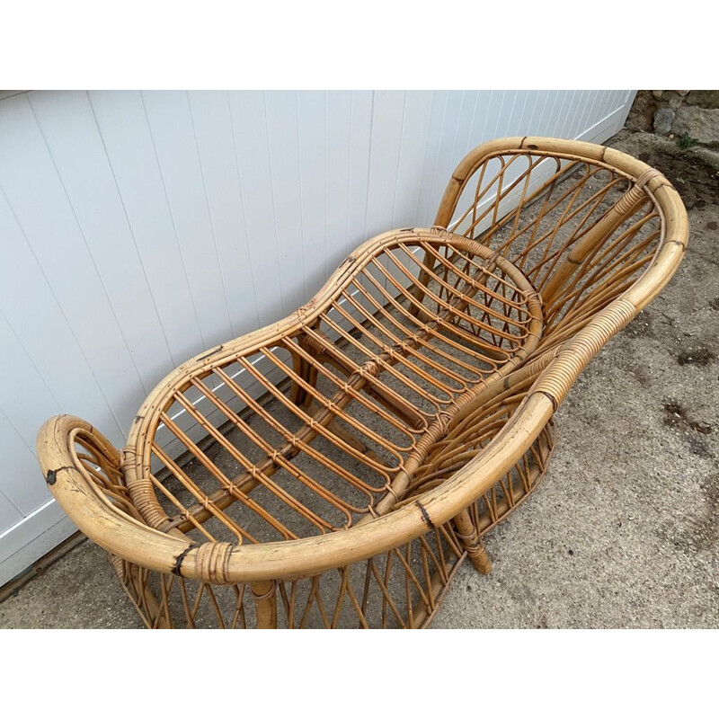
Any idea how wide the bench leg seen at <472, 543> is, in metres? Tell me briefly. The bench leg seen at <472, 543> measures 0.04 m across.
